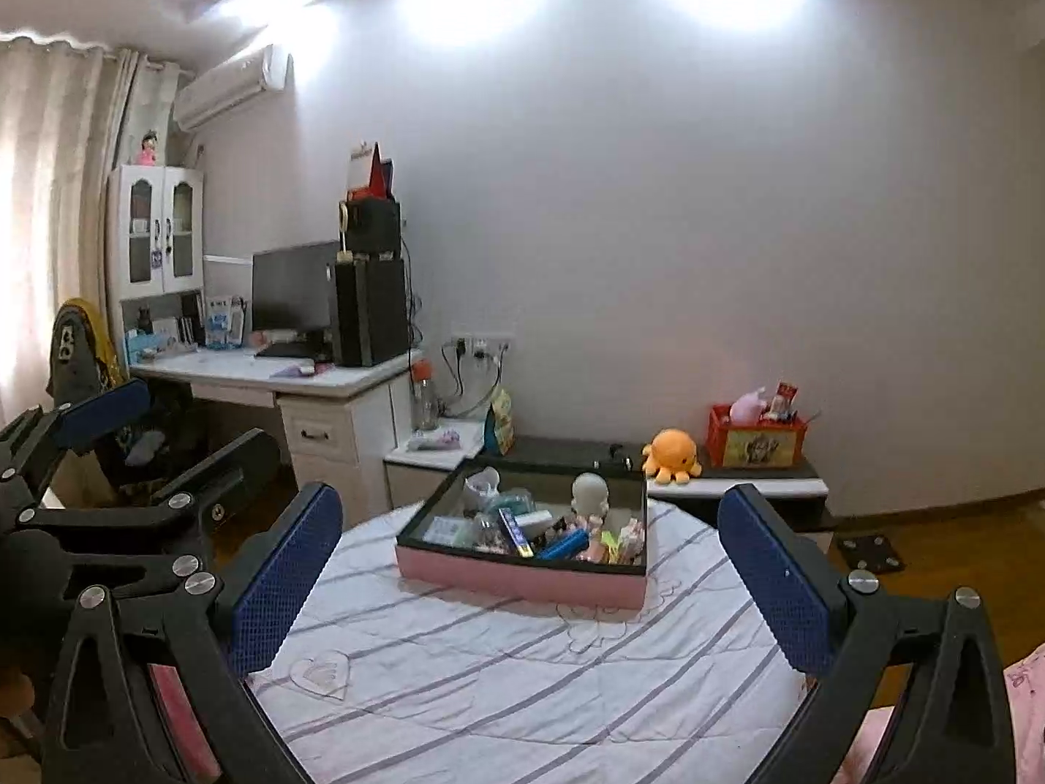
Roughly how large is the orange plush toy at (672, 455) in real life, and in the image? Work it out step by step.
Physical size ≈ 15.7 cm
Opposite edges: (672, 428), (672, 479)
Size in pixels = 479 - 428 = 51 px
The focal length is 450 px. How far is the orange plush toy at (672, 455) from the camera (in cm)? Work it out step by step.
Depth = focal length × physical size / size in pixels = 450 × 15.7 / 51 = 138.5 cm
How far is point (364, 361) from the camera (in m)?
1.446
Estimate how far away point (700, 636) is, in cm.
35.3
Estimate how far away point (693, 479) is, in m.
1.291
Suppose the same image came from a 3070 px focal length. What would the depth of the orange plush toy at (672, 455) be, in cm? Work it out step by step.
Depth = focal length × physical size / size in pixels = 3070 × 15.7 / 51 = 945.1 cm
